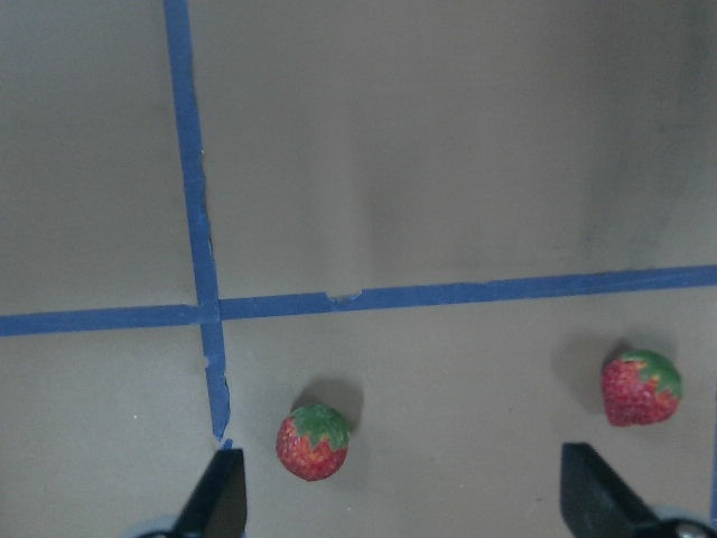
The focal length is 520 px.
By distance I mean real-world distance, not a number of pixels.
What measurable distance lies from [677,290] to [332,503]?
19.3cm

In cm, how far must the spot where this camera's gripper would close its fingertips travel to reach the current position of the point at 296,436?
7.5

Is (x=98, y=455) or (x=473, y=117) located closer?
(x=473, y=117)

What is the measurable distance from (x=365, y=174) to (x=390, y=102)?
3.2 cm

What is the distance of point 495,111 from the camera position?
225 millimetres

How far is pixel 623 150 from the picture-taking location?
22.8 centimetres

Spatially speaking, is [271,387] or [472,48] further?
[271,387]

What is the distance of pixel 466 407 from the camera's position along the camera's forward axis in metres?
0.248

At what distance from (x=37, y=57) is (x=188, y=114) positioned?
67mm

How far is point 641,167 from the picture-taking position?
9.05 inches

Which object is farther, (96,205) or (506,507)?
(506,507)

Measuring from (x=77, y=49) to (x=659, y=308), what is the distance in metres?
0.282

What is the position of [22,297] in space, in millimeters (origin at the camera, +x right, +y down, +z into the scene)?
(-153, 12, 235)

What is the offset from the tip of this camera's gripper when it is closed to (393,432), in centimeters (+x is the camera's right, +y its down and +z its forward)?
(0.4, 2.0, 8.9)

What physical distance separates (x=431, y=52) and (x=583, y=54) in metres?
0.065

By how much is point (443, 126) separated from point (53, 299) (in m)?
0.191

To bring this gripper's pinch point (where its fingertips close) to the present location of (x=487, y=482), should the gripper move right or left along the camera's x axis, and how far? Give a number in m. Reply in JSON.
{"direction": "right", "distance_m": 0.051}

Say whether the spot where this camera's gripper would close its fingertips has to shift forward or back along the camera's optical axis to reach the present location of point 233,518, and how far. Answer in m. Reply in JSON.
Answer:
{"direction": "back", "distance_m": 0.028}

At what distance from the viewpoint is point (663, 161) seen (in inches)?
9.04

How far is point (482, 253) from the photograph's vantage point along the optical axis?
0.235 meters

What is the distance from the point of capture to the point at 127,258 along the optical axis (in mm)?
233

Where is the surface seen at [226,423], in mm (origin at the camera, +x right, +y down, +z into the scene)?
(-63, 72, 248)

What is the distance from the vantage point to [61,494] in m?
0.253

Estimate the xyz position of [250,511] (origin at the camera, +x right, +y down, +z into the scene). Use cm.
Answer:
(-5.4, 11.9, 25.6)

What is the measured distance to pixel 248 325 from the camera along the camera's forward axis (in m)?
0.239
